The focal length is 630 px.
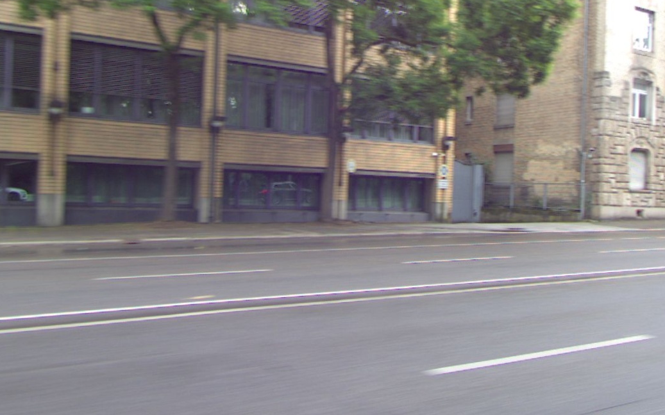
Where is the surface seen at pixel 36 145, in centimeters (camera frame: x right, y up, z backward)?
(-1040, 211, -2205)

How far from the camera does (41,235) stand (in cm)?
1530

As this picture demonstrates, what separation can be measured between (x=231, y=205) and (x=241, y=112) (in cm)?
378

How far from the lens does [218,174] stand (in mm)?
25391

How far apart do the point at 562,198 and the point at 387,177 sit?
8.88 m

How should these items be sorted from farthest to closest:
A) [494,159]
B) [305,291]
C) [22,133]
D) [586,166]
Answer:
[494,159] → [586,166] → [22,133] → [305,291]

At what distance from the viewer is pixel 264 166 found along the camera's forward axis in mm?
27374

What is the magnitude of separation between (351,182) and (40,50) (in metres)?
14.2

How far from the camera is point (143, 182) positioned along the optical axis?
2508 cm

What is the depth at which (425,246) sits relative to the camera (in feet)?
50.4

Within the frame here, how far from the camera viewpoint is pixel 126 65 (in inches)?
942

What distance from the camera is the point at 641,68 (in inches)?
1229

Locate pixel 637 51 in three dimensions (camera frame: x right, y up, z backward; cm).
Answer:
(1503, 742, -3110)

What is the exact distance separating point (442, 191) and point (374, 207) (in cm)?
383

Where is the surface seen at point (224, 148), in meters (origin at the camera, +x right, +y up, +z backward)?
(-4.39, 2.32, -25.59)

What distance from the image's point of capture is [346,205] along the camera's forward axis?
29189 mm

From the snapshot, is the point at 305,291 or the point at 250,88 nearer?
the point at 305,291

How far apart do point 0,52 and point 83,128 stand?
143 inches

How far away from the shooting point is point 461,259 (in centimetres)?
1267

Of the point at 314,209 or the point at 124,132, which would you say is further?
the point at 314,209

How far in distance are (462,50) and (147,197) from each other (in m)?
13.5

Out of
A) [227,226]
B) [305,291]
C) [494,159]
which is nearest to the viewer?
[305,291]

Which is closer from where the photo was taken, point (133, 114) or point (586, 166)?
point (133, 114)
